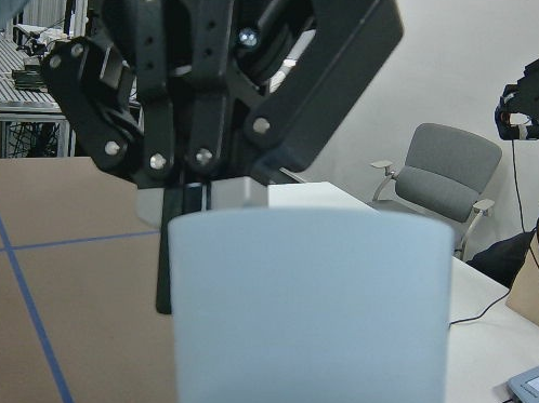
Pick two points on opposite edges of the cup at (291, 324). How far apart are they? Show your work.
Actual size ≈ 6.8 cm
Edge pixels: (174, 324), (447, 324)
Apparent size = 447 − 174 = 273 px
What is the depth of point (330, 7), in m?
0.154
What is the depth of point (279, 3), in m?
0.164
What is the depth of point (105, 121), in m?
0.181
